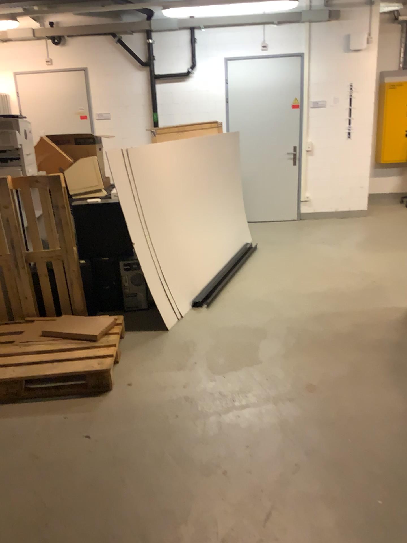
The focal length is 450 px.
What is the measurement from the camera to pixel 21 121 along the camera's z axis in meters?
3.61

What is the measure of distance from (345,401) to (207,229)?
8.32ft

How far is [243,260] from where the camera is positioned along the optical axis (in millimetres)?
4949

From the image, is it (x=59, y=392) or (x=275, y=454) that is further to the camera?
(x=59, y=392)

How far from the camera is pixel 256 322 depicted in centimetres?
348

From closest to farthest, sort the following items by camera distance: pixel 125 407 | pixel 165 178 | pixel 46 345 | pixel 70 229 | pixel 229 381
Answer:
pixel 125 407 < pixel 229 381 < pixel 46 345 < pixel 70 229 < pixel 165 178

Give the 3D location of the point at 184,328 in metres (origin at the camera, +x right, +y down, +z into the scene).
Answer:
(-0.14, 0.48, 3.45)

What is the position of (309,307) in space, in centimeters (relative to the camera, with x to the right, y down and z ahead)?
(88, 34, 369)

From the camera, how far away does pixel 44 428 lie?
2355 mm

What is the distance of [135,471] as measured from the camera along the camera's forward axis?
6.71 feet

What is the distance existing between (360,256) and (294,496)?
3.51 metres

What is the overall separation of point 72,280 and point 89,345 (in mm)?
810

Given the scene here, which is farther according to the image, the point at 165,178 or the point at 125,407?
the point at 165,178

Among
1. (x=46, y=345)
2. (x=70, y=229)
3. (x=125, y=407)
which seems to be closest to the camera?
(x=125, y=407)

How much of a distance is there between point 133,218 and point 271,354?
140 cm

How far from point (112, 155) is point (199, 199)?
4.39ft

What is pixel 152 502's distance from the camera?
1.88m

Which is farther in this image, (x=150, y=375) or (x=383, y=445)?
(x=150, y=375)

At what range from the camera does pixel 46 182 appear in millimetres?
3250

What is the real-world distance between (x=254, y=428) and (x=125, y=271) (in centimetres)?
194

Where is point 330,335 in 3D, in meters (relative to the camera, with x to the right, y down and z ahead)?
(0.91, 0.50, 3.20)

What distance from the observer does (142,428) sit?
7.61ft

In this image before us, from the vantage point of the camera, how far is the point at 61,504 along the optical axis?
6.16ft
